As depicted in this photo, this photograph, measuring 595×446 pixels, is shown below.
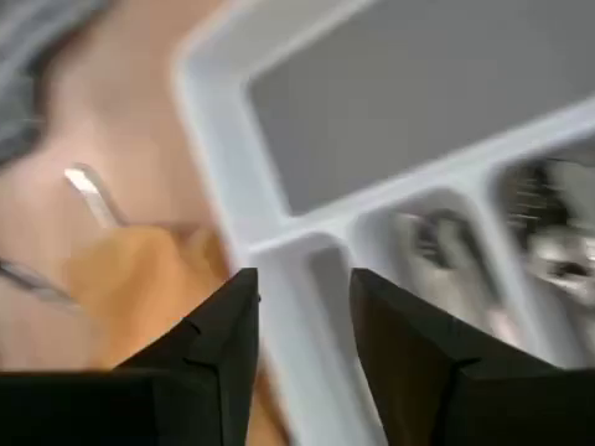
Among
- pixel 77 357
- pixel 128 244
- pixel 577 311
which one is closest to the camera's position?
pixel 577 311

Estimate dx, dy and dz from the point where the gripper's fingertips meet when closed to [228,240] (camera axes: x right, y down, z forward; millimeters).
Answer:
(-40, -9, 113)

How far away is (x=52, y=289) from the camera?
0.374 metres

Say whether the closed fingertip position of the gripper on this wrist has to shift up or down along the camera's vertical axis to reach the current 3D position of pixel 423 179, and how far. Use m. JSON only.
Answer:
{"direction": "up", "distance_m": 0.039}

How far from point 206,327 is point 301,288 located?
182 mm

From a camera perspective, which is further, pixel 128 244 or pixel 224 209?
pixel 128 244

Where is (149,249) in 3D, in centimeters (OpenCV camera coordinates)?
(-10.2, 1.8, 27.2)

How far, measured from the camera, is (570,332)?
0.174 m

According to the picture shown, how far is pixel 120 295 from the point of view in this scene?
0.270 m

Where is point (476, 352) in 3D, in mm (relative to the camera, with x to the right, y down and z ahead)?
(28, 20, 66)

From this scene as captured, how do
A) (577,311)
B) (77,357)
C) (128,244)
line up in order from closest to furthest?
(577,311) → (128,244) → (77,357)

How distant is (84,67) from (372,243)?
28.4 cm

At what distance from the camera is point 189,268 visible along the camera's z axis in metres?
0.250

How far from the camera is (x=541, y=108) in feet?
0.643

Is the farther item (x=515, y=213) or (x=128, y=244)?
(x=128, y=244)

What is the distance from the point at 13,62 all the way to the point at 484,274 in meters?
0.404

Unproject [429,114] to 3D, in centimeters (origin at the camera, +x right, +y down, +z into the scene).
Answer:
(6.8, -5.6, 21.7)

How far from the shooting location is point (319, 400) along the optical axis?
235 millimetres

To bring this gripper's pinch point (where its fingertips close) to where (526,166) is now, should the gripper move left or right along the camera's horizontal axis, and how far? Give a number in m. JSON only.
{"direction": "right", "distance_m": 0.090}

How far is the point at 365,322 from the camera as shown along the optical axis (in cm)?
9.7

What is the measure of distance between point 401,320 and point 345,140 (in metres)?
0.172

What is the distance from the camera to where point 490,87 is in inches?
8.05

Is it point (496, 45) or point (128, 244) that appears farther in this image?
point (128, 244)

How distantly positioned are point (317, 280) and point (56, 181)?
0.265 m

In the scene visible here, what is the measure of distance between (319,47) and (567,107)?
12.9 centimetres

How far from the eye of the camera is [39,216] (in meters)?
0.371

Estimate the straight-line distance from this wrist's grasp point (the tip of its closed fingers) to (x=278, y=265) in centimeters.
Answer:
13.0
